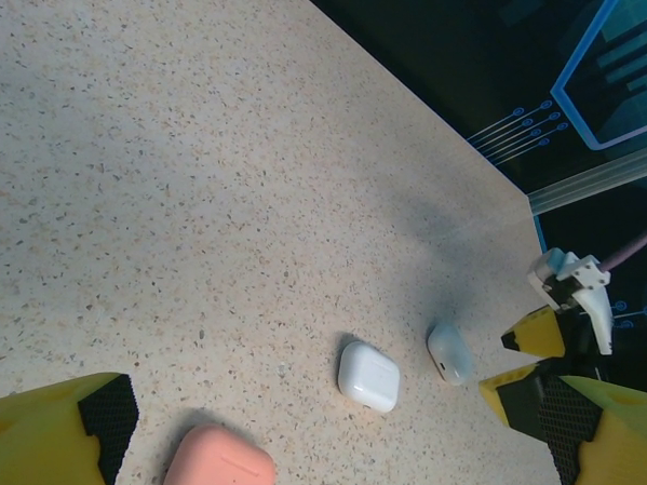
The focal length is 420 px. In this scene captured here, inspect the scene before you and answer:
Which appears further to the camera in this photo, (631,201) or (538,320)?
(631,201)

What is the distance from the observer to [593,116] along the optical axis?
69.8cm

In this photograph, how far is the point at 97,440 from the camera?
8.3 cm

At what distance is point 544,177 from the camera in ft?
2.808

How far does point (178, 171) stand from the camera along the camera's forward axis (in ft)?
0.925

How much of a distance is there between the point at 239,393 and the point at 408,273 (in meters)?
0.239

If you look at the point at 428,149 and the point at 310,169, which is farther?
the point at 428,149

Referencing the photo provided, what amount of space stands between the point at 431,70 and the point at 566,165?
0.395m

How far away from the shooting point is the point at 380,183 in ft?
1.518

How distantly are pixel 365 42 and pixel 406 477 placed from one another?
1.703 ft

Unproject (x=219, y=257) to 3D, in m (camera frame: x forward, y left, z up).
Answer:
(0.282, 0.069, -0.010)

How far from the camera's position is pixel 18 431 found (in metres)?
0.070

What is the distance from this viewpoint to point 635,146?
76.3 cm

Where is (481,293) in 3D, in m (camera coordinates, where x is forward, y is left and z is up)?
(0.555, -0.210, -0.067)

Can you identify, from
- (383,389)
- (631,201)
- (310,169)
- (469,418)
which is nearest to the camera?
(383,389)

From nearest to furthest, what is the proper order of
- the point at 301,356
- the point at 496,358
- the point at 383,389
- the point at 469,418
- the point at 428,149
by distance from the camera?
the point at 301,356, the point at 383,389, the point at 469,418, the point at 496,358, the point at 428,149

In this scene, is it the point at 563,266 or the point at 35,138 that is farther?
the point at 563,266

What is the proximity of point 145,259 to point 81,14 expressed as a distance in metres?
0.165

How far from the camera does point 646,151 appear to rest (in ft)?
2.517

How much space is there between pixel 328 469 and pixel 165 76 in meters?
0.298

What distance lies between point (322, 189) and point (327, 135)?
69 millimetres

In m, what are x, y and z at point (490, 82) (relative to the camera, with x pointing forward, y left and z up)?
(0.634, -0.256, 0.245)

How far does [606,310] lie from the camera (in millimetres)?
318
